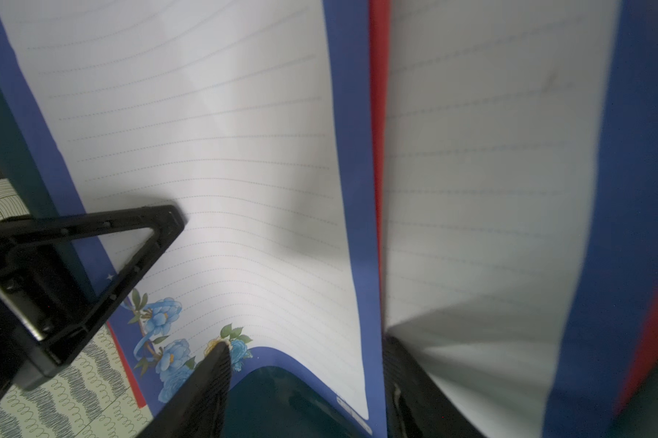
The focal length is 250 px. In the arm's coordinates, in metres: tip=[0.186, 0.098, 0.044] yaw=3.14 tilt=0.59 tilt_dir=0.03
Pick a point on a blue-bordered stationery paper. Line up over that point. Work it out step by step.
Blue-bordered stationery paper: pixel (203, 105)
Spot straight below the gripper: (329, 318)
Gap right in the image ≈ -0.057 m
Gap up in the image ≈ 0.080 m
Image right, in the arm's axes = (cos(yaw), sin(yaw)) = (cos(3.14), sin(3.14)) = (-1.000, 0.002)
Image up, in the arm's axes = (-sin(yaw), cos(yaw)) = (-0.002, -1.000)
Move = gap right * image right + gap up * image up = -0.057 * (-1.000, 0.002) + 0.080 * (-0.002, -1.000) = (0.057, -0.080) m
Target = tip + move = (0.186, 0.098) + (0.057, -0.080) = (0.243, 0.018) m
Distance to move = sqrt(0.057^2 + (-0.080)^2) = 0.098 m
Lined up before moving (within 0.02 m)? 0.098 >= 0.02, so no
